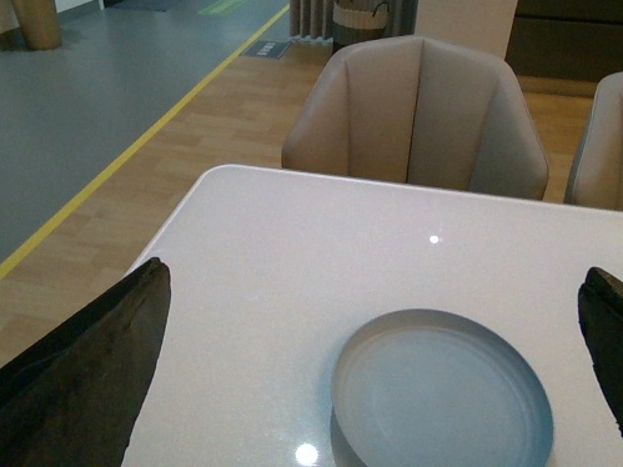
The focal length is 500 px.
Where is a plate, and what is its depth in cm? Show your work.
Pixel: (442, 393)
Edge pixels: (332, 388), (542, 388)
Apparent span = 542 - 332 = 210 px
Actual span ≈ 19.8 cm
Depth = focal length · actual span / apparent span = 500 · 19.8 / 210 = 47.1 cm
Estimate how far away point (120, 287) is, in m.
0.086
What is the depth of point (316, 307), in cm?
58.2
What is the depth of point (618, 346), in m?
0.087
